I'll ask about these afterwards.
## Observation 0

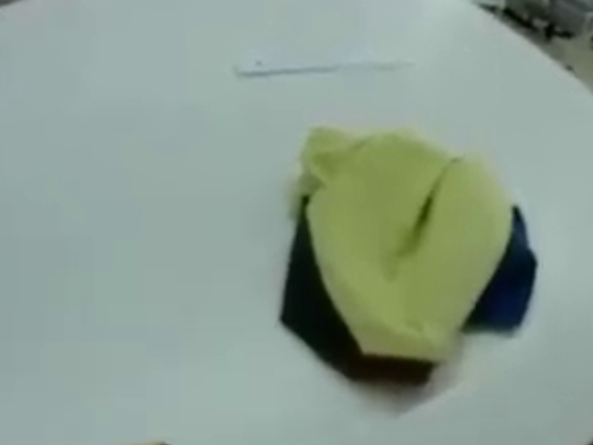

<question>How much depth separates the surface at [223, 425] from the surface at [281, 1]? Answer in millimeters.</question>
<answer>The camera's distance to the surface at [281, 1] is greater than its distance to the surface at [223, 425] by 546 millimeters.</answer>
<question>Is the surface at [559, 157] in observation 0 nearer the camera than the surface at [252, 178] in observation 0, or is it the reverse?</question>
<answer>The surface at [559, 157] in observation 0 and the surface at [252, 178] in observation 0 differ in depth, and the closer of them is the surface at [252, 178] in observation 0.</answer>
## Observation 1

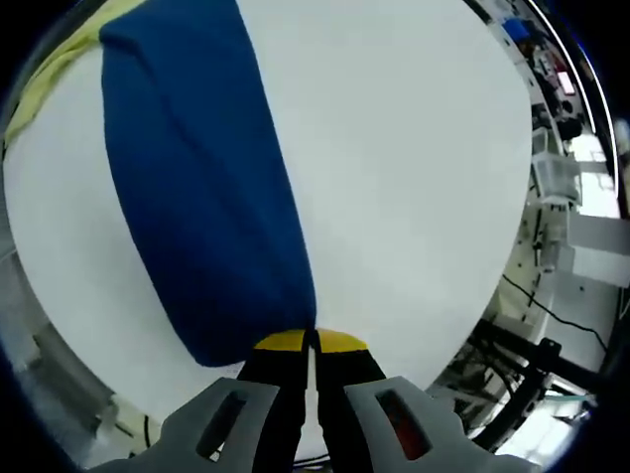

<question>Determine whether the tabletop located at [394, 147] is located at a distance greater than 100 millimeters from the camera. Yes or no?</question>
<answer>yes</answer>
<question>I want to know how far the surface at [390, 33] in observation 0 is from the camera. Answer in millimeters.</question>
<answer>The z-distance from the camera to the surface at [390, 33] in observation 0 is 760 millimeters.</answer>
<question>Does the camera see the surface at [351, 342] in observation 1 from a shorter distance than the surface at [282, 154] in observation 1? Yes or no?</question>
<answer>yes</answer>
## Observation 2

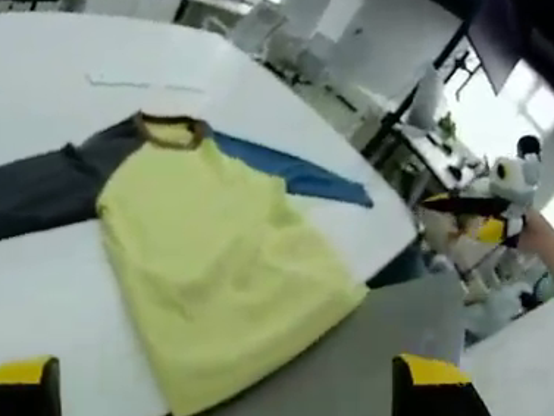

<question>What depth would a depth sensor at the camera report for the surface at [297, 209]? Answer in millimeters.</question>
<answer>The surface at [297, 209] appears at a camera distance of 553 millimeters.</answer>
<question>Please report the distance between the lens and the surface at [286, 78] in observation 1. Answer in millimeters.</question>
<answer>Looking through the camera, the surface at [286, 78] in observation 1 is about 105 millimeters away.</answer>
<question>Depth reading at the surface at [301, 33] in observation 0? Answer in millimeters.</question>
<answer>The surface at [301, 33] in observation 0 sits 700 millimeters from the camera.</answer>
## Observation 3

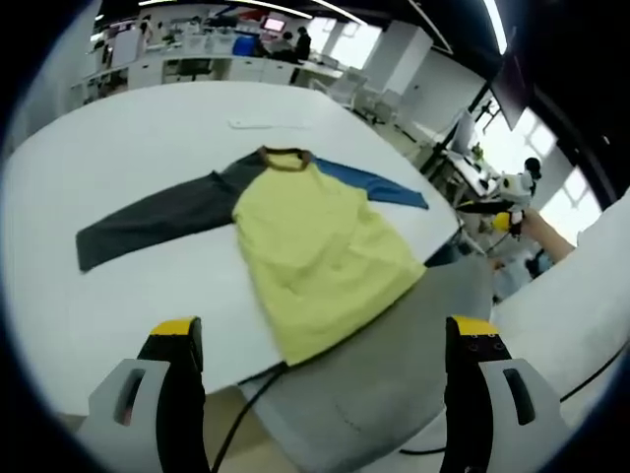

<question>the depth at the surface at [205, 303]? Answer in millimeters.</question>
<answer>The estimated depth of the surface at [205, 303] from the camera is 236 millimeters.</answer>
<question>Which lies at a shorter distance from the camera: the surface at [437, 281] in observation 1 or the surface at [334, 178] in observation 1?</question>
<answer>Looking at the surface at [437, 281] in observation 1 and the surface at [334, 178] in observation 1, the camera sits closer to the surface at [334, 178] in observation 1.</answer>
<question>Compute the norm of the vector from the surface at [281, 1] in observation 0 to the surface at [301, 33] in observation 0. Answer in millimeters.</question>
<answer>As the crow flies, the surface at [281, 1] in observation 0 to the surface at [301, 33] in observation 0 is 180 millimeters.</answer>
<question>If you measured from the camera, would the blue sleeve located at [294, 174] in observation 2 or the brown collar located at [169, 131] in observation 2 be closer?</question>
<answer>Of the two, the blue sleeve located at [294, 174] in observation 2 and the brown collar located at [169, 131] in observation 2, the one nearest the camera is the brown collar.</answer>
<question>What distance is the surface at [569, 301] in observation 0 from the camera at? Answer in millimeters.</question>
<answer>From the lens, the surface at [569, 301] in observation 0 is about 363 millimeters away.</answer>
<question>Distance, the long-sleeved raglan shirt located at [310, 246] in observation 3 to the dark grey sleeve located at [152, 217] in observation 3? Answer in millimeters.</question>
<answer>The distance separating the long-sleeved raglan shirt located at [310, 246] in observation 3 and the dark grey sleeve located at [152, 217] in observation 3 is roughly 280 millimeters.</answer>
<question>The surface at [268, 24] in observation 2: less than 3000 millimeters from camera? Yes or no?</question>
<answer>yes</answer>
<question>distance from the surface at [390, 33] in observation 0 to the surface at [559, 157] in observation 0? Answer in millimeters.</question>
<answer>The Euclidean distance from the surface at [390, 33] in observation 0 to the surface at [559, 157] in observation 0 measures 396 millimeters.</answer>
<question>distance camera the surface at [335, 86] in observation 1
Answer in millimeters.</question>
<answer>From where the picture was taken, the surface at [335, 86] in observation 1 is about 114 millimeters away.</answer>
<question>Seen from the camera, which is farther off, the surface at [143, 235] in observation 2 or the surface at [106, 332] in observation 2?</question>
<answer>Comparing how far the surface at [143, 235] in observation 2 and the surface at [106, 332] in observation 2 are from the camera, the farther is the surface at [143, 235] in observation 2.</answer>
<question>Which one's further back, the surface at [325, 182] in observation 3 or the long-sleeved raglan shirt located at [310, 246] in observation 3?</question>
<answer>Of the surface at [325, 182] in observation 3 and the long-sleeved raglan shirt located at [310, 246] in observation 3, the one farther from the camera is the surface at [325, 182] in observation 3.</answer>
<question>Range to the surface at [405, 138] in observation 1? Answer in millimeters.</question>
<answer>From where the picture was taken, the surface at [405, 138] in observation 1 is about 133 millimeters away.</answer>
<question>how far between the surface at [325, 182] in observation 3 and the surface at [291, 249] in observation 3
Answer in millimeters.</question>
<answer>The surface at [325, 182] in observation 3 and the surface at [291, 249] in observation 3 sit about 230 millimeters from each other.</answer>
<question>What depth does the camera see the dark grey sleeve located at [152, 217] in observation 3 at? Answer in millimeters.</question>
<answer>The depth at the dark grey sleeve located at [152, 217] in observation 3 is 263 millimeters.</answer>
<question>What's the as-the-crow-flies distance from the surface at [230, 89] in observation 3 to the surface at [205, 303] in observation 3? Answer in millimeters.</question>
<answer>The vector from the surface at [230, 89] in observation 3 to the surface at [205, 303] in observation 3 has a length of 947 millimeters.</answer>
